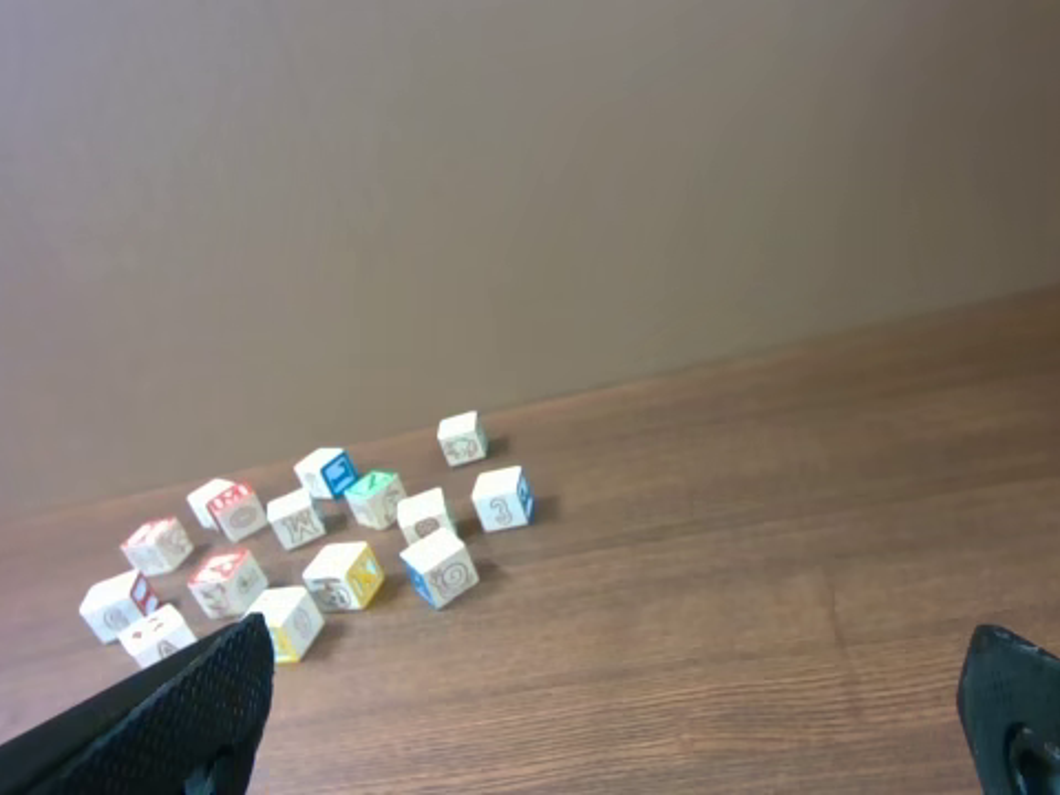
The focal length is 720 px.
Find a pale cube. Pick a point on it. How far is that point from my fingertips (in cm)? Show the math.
Where the fingertips would meet: pixel (614, 659), depth ≈ 9.5 cm
Pale cube: pixel (160, 637), depth ≈ 40.3 cm
Ahead = object depth − fingertip depth = 40.3 − 9.5 = 30.8 cm
Right of the fingertips ≈ -25.8 cm
Down from the fingertips ≈ 10.2 cm
Distance = √(ahead² + right² + down²) = √(30.8² + (-25.8)² + 10.2²) = 41.5 cm
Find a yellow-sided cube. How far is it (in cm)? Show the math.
Pixel: (345, 575)
Edges: (326, 545), (361, 607)
Apparent span = √((361 − 326)² + (607 − 545)²) = 71 px
Real span ≈ 4.5 cm
Depth = focal length × real span / apparent span = 720 × 4.5 / 71 = 45.6 cm
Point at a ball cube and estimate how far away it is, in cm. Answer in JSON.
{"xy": [120, 599], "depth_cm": 45.7}
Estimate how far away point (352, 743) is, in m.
0.34
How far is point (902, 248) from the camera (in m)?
0.59
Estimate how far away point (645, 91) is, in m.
0.53
